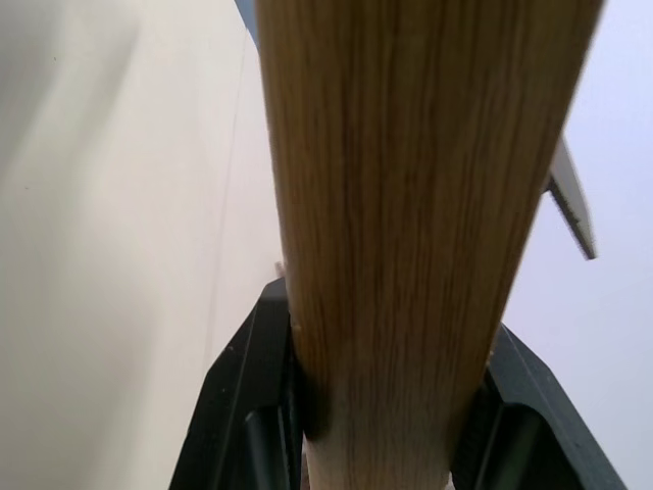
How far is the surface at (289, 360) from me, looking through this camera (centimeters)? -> Around 6.5 centimeters
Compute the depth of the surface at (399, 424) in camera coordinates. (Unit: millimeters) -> Around 65 millimeters
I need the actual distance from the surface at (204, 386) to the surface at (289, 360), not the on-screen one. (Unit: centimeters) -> Around 1.3 centimeters
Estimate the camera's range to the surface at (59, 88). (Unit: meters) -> Around 0.208 meters
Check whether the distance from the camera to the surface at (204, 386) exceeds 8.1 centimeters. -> No
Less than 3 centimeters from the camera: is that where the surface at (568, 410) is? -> No
